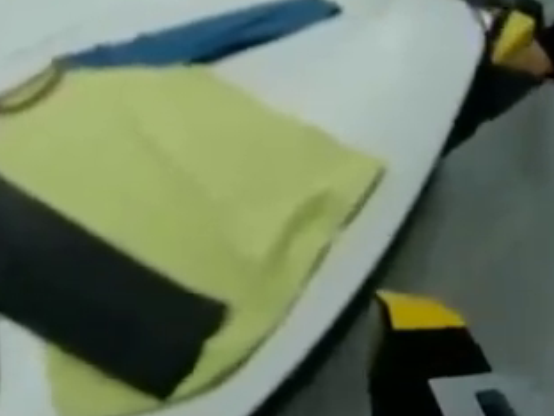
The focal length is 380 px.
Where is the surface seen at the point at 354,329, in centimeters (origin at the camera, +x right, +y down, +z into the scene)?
(6.6, 9.9, 29.4)

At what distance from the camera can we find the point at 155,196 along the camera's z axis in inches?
13.07

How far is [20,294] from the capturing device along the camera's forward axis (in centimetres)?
25.4

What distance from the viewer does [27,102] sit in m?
0.384

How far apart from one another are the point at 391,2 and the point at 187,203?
0.556 m

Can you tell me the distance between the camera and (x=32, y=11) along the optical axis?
20.95 inches

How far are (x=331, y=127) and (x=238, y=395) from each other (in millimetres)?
284

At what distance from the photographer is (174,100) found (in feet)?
1.334

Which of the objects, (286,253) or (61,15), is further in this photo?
(61,15)

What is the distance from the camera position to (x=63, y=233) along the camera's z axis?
11.54 inches

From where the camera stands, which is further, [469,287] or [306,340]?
[469,287]

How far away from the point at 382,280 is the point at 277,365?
116 mm

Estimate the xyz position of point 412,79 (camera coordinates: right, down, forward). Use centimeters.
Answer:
(19.5, -16.4, 47.7)

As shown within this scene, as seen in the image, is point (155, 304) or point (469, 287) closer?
point (155, 304)

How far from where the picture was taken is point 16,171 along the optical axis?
32.4 centimetres

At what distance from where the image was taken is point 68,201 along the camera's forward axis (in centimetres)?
31.5

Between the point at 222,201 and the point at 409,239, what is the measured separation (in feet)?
0.588

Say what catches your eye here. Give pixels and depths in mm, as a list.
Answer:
- yellow shirt (166, 196): 333 mm
